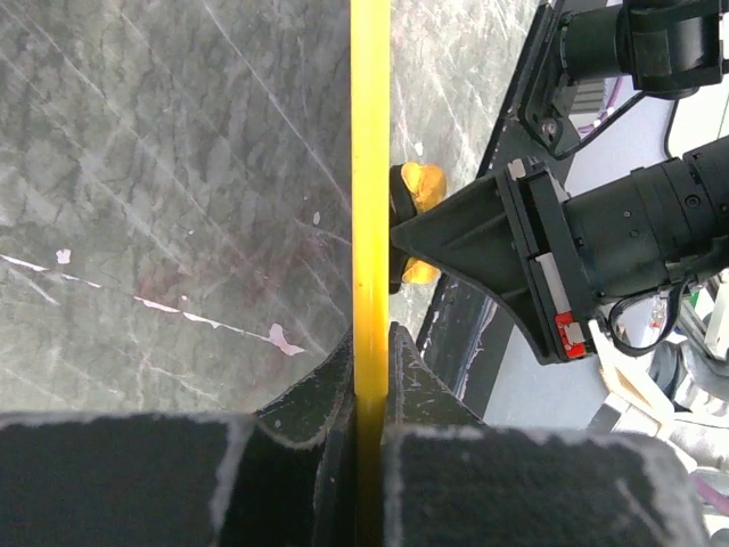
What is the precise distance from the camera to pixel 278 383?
329 mm

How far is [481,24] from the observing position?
1.318 ft

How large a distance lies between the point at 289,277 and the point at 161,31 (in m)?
0.151

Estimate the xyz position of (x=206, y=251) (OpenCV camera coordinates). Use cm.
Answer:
(-8.8, -1.2, 28.5)

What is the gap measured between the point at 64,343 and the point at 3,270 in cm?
4.2

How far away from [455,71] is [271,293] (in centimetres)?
23.1

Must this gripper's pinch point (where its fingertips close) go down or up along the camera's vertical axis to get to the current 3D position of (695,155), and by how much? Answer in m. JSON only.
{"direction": "up", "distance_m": 0.070}

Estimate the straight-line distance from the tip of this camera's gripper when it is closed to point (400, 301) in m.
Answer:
0.241

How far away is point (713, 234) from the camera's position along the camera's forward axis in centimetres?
19.5

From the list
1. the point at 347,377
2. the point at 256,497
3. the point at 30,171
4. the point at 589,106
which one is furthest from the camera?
the point at 589,106

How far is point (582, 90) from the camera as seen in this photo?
49.3cm

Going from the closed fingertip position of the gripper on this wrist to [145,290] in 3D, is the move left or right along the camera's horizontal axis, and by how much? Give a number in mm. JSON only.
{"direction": "left", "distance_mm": 121}

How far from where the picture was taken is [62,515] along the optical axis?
32 mm

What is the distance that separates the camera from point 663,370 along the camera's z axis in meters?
1.032

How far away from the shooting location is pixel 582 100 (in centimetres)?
49.8

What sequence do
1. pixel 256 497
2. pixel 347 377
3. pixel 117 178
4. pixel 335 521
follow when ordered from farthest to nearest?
pixel 117 178 > pixel 347 377 > pixel 335 521 > pixel 256 497

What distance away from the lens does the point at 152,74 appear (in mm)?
254

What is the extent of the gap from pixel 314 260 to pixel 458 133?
17.0cm

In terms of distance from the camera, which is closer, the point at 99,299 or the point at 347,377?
the point at 347,377

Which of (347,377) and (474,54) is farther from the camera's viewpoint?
(474,54)

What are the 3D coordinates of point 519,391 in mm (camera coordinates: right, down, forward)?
(170, 128, 521)

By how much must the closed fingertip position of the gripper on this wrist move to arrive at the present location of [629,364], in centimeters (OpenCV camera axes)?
(10.6, 2.0, 4.9)

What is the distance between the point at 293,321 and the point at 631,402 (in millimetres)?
208

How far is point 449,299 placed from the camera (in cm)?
42.6

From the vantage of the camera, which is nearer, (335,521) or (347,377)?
(335,521)

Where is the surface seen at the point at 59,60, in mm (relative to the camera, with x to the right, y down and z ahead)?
(-136, -95, 230)
